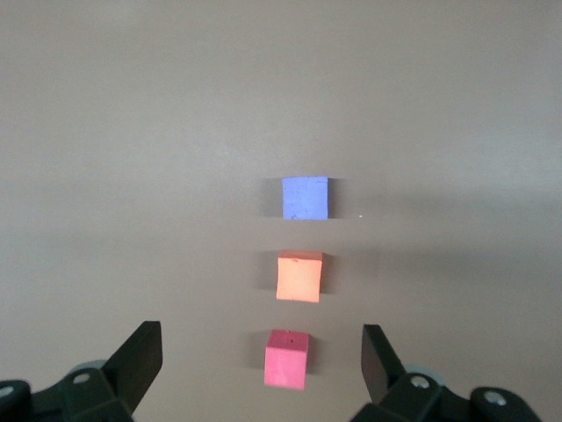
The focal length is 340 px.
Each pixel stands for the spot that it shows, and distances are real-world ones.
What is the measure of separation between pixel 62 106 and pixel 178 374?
48.9 centimetres

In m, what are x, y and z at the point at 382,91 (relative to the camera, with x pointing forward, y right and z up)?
(0.493, 0.143, 0.178)

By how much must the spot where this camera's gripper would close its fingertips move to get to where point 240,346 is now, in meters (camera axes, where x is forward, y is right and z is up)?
(0.399, -0.062, -0.157)

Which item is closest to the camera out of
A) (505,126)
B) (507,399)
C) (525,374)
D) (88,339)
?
(507,399)

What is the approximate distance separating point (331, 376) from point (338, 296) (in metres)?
0.14

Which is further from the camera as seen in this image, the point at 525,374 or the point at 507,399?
the point at 525,374

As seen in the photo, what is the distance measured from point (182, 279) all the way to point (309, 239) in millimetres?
221

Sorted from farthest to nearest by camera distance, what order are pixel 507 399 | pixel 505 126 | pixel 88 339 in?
1. pixel 88 339
2. pixel 505 126
3. pixel 507 399

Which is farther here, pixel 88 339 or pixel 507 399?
pixel 88 339

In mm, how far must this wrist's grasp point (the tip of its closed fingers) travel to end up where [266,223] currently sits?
374

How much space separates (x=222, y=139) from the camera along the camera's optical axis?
0.53 m

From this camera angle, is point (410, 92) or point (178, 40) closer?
point (410, 92)

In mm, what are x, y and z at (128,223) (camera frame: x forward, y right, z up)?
(563, -257, -15)

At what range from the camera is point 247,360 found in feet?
1.85

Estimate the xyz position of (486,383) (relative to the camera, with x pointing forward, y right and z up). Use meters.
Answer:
(0.521, 0.312, -0.261)

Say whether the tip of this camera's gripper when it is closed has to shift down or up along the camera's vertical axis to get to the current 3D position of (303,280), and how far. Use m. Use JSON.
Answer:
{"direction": "down", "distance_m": 0.029}

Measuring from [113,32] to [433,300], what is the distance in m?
0.65

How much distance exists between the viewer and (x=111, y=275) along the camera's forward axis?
0.58 metres

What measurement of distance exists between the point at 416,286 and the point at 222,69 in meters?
0.44

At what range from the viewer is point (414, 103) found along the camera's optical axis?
489 millimetres

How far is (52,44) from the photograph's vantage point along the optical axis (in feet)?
1.79

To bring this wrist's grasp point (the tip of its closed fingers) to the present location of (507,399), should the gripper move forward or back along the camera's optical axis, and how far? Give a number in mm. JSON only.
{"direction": "back", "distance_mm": 70}

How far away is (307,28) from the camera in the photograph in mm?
495

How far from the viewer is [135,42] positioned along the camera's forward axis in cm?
52.8

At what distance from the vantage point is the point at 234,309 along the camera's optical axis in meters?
0.56

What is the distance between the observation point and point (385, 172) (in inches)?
19.87

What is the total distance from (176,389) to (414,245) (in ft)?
1.53
